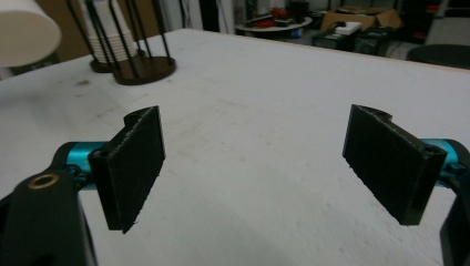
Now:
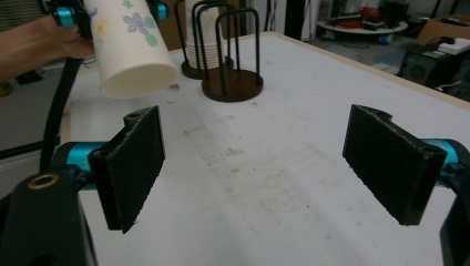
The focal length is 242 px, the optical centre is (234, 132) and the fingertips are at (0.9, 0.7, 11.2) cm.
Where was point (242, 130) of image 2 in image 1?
[158, 102]
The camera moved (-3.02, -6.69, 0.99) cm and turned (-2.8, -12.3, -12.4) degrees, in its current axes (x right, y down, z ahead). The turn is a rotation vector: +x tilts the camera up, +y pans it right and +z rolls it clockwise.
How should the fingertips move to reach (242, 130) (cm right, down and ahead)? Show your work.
In image 1: (158, 102)
Lens distortion: small
With the camera's turn undone = (158, 102) rotated by (2.8, 12.3, 12.4) degrees = (221, 82)
Shift in y = 82 − 130 = -48 px
Pixels from centre = 82 − 132 = -50 px
Depth = (focal length × move down − pixels from centre × move ahead) ÷ shift = (242 × (-6.69) − (-50) × 0.99) ÷ (-48) = (-1618.98 − (-49.5)) ÷ (-48) = -1569.48 ÷ (-48) = 32.7 cm
Right of the camera = (x − centre x) × depth ÷ focal length = (242 − 234) × 32.7 ÷ 242 = 1.1 cm
Down from the camera = (y − centre y) × depth ÷ focal length = (130 − 132) × 32.7 ÷ 242 = -0.3 cm
Offset = (right, down, depth) − fingertips = (1.1, -0.3, 32.7) − (0.9, 0.7, 11.2) = (0.2, -1.0, 21.5) cm
Between the fingers? no
